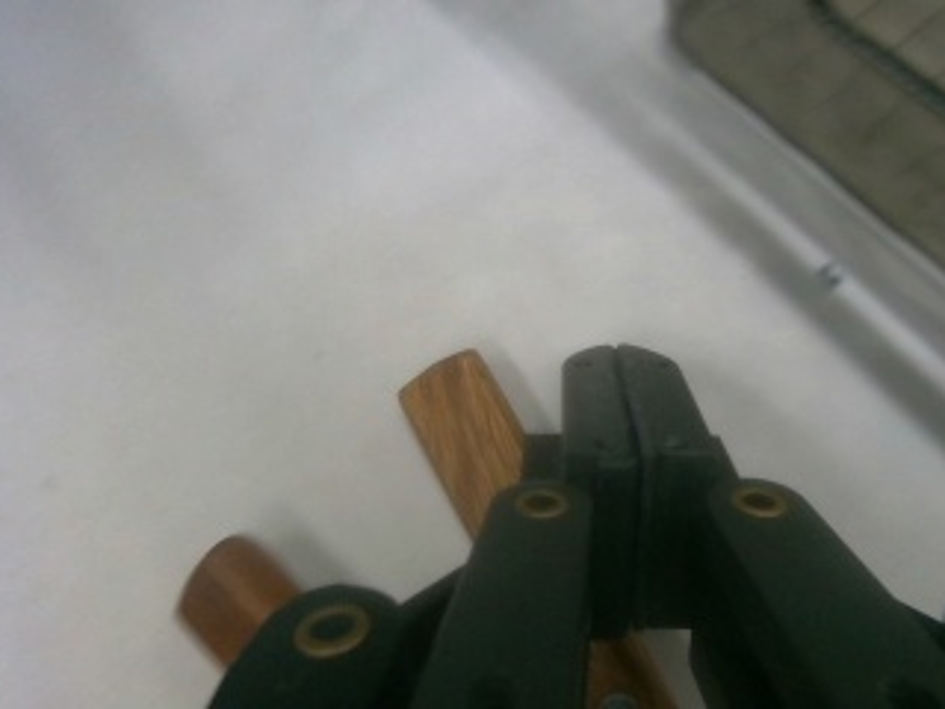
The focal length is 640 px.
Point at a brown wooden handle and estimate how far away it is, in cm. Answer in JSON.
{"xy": [237, 589], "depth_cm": 10.1}
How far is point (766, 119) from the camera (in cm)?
12.5
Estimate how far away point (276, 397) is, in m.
0.123
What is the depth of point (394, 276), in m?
0.128
